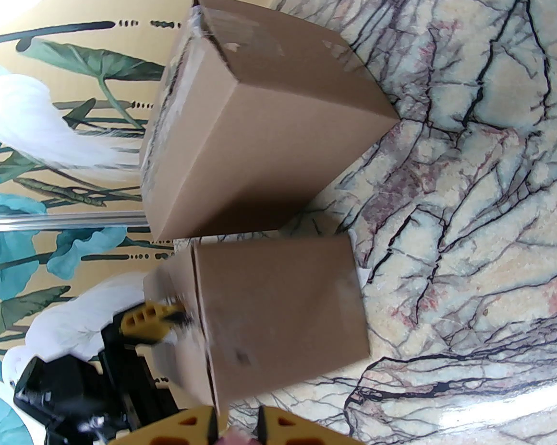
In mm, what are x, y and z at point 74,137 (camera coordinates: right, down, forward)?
(-420, -185, 558)

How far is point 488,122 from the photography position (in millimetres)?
188

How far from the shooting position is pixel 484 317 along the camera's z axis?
0.635ft

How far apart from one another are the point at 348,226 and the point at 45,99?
0.56 m

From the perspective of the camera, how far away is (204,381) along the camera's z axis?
0.754ft

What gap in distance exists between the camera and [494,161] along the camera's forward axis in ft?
0.61

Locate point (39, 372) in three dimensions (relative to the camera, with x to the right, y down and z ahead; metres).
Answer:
(-0.232, 0.149, 0.222)

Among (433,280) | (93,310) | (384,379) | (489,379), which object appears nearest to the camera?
(489,379)

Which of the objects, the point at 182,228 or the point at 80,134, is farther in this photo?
the point at 80,134

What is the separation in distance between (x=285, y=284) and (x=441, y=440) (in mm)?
213

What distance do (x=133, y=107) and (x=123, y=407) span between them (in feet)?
1.75

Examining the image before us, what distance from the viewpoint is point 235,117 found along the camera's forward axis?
194 mm

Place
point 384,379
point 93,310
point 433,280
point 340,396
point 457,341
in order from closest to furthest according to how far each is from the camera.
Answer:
point 457,341, point 433,280, point 384,379, point 340,396, point 93,310

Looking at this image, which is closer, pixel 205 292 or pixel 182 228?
pixel 205 292

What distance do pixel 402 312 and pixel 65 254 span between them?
2.835ft

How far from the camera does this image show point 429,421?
0.723 ft

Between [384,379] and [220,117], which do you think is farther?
[384,379]

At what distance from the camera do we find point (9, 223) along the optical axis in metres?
0.68

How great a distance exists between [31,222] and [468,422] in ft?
3.37

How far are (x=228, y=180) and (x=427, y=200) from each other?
166 mm

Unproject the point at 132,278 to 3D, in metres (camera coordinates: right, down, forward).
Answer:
(-0.409, 0.159, 0.834)

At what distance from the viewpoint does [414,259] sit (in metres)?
0.26

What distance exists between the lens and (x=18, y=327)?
59.5 cm
